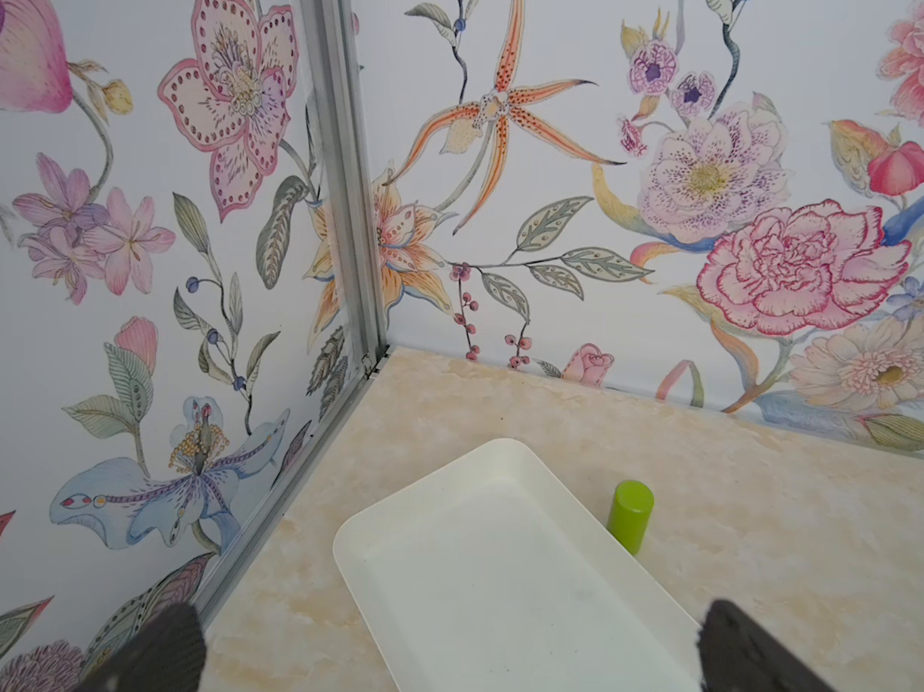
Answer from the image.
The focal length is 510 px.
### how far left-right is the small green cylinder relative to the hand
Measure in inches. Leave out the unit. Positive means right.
5.6

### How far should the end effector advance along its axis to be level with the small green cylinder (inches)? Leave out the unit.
9.5

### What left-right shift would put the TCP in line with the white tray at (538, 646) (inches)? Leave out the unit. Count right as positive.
2.4

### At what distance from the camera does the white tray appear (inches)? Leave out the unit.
14.5

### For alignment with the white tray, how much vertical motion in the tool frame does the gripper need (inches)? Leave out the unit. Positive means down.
10.3

